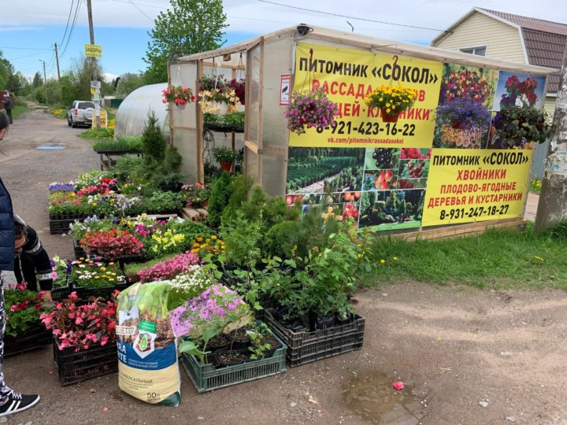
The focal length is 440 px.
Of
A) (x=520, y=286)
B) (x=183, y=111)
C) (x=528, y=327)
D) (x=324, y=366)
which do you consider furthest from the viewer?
(x=183, y=111)

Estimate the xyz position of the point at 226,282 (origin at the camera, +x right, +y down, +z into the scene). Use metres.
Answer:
(-0.61, 0.74, 4.67)

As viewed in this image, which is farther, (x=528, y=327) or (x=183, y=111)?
(x=183, y=111)

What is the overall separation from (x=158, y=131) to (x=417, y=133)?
19.8ft

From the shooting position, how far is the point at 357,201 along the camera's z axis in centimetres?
635

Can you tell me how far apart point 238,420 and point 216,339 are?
0.72 m

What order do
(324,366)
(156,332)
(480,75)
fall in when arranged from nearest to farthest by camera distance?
(156,332) < (324,366) < (480,75)

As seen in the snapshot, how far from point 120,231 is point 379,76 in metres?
4.10

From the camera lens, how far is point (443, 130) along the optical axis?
6.84 meters

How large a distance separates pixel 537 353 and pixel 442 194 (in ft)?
11.3

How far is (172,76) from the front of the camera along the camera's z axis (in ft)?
31.7

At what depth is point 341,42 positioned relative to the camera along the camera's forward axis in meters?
5.59

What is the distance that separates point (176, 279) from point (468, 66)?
5.52 metres

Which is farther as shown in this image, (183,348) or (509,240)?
(509,240)

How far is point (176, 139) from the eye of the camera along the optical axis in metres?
9.77

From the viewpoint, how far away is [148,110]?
14.4m

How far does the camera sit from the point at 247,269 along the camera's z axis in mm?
4805

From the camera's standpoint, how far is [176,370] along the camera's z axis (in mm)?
3238

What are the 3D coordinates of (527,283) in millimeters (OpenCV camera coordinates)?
(3273, 957, 5887)

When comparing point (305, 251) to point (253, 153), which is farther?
point (253, 153)

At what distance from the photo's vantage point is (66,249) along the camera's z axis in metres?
6.43

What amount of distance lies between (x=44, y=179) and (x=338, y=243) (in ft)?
34.2

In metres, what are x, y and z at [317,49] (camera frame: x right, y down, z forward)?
(0.42, -2.01, 5.40)
